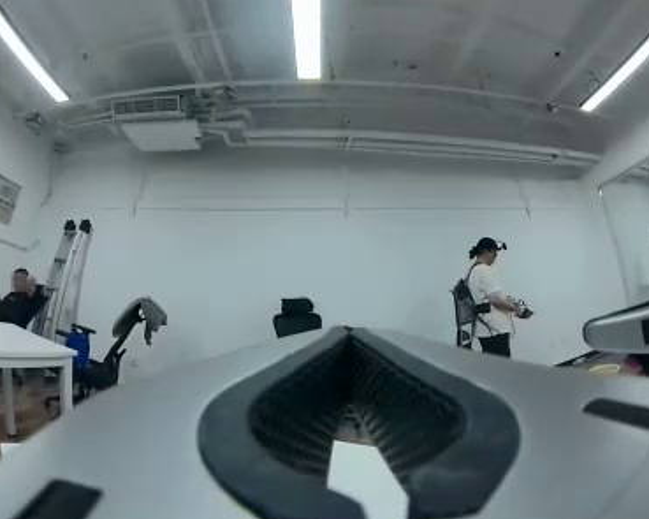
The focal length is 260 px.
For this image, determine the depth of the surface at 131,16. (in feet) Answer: approximately 5.0 feet
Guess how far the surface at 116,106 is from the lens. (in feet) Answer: approximately 7.1 feet
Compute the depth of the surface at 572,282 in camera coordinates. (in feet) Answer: approximately 9.4 feet
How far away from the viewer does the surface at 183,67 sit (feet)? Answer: approximately 7.5 feet
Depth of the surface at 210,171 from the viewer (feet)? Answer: approximately 10.0 feet
